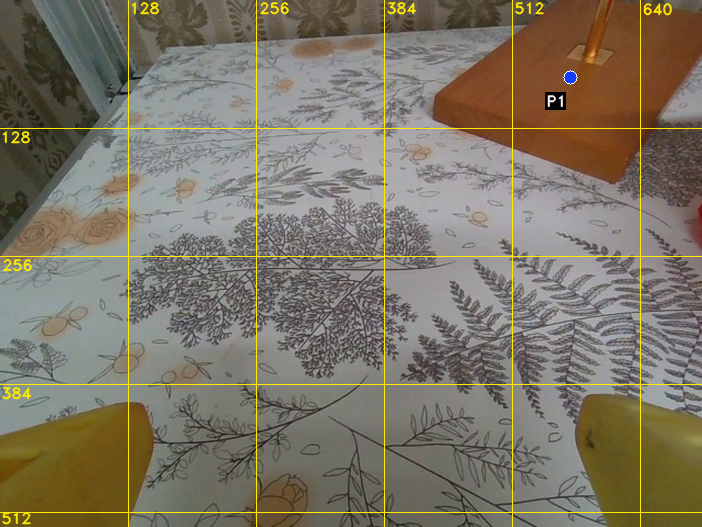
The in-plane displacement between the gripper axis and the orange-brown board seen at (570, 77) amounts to 14.1 cm to the right and 6.1 cm up.
